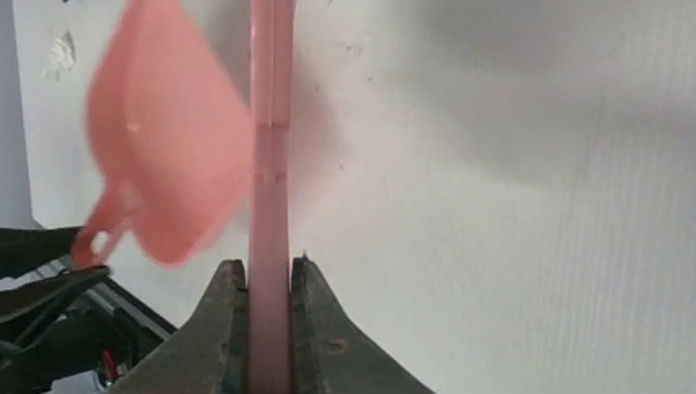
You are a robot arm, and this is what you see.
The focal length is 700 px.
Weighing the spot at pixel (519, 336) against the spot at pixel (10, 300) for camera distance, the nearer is the spot at pixel (519, 336).
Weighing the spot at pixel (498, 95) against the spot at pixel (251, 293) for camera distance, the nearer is the spot at pixel (251, 293).
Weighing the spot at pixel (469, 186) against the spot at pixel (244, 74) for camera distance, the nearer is the spot at pixel (469, 186).
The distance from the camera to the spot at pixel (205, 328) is 102 millimeters.
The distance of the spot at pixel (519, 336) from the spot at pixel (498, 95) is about 102 millimeters.
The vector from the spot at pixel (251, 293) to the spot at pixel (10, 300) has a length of 349 millimeters.
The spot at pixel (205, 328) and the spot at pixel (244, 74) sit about 360 millimeters from each other.
